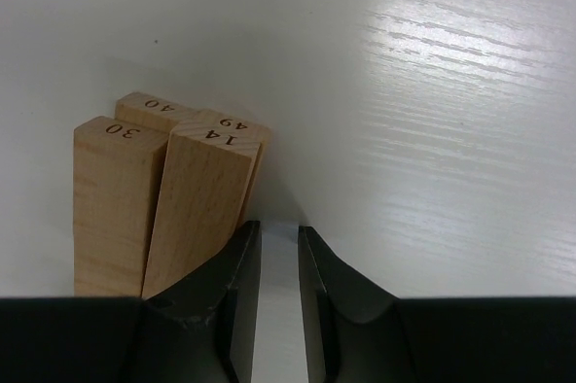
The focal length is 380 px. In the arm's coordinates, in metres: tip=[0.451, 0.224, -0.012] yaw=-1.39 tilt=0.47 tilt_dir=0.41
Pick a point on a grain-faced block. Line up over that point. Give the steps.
Grain-faced block: at (119, 155)
Where the gripper would land: (276, 232)
Gap right in the image ≈ -0.045 m
Gap up in the image ≈ 0.039 m
Image right, in the arm's axes = (cos(yaw), sin(yaw)) = (cos(-1.39), sin(-1.39)) = (0.180, -0.984)
Image up, in the arm's axes = (-sin(yaw), cos(yaw)) = (0.984, 0.180)
Move = gap right × image right + gap up × image up = -0.045 × (0.180, -0.984) + 0.039 × (0.984, 0.180) = (0.030, 0.051) m
Target = tip + move = (0.451, 0.224) + (0.030, 0.051) = (0.481, 0.275) m
Distance to move = √(0.030² + 0.051²) = 0.059 m
Already lined up (within 0.02 m)? 0.059 ≥ 0.02, so no
